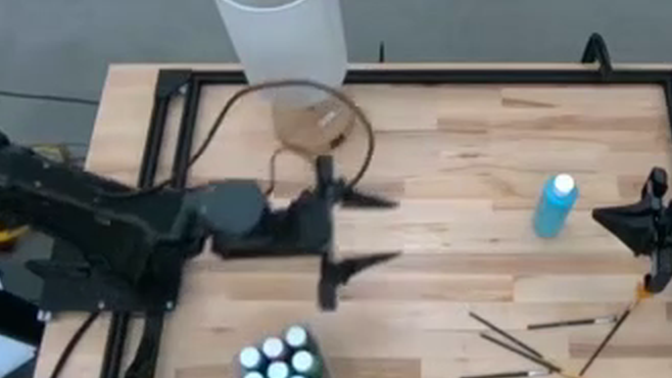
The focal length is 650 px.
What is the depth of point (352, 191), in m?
0.776
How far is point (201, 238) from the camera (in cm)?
70.8
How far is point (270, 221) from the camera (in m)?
0.745
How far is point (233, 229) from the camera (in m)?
0.661
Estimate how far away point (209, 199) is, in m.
0.672
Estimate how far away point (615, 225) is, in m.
0.863
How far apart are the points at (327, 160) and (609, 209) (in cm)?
38.2
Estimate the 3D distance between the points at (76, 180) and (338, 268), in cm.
30.0
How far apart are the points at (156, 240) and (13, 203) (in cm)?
18.9
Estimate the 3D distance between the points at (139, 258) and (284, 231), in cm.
30.1
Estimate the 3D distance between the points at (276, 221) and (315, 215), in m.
0.069
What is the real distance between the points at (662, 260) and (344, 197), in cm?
39.4
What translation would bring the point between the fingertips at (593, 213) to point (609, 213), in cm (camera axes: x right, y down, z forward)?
1.9, -0.1, -0.9
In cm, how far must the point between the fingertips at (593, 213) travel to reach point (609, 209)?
2.2
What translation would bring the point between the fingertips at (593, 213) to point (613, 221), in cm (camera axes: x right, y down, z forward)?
2.3, 1.0, -1.4
